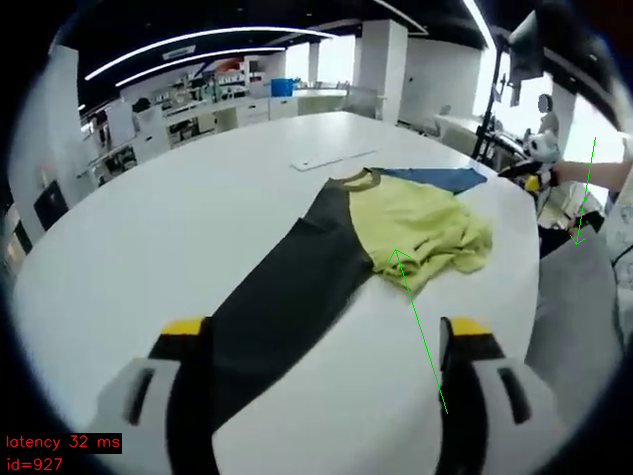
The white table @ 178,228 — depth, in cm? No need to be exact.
32
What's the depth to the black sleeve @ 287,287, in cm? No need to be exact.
25
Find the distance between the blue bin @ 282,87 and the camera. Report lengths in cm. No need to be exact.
207
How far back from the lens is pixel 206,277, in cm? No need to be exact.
25
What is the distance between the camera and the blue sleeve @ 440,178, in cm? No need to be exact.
50
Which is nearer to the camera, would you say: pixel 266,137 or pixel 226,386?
pixel 226,386
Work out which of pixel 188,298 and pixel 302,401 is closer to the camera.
pixel 302,401
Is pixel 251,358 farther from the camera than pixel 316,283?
Nope.
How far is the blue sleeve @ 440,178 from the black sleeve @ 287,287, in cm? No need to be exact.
49
